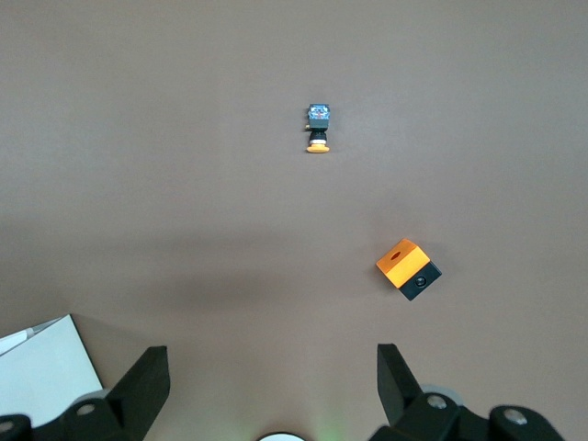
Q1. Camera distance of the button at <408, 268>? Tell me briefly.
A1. Estimated at 582 mm.

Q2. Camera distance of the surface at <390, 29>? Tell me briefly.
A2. Estimated at 598 mm.

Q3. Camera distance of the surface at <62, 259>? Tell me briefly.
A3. Estimated at 658 mm.

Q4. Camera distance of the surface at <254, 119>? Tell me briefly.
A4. Estimated at 622 mm.

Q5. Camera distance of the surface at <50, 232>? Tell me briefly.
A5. Estimated at 651 mm.

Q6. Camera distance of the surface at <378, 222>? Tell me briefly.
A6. Estimated at 646 mm.

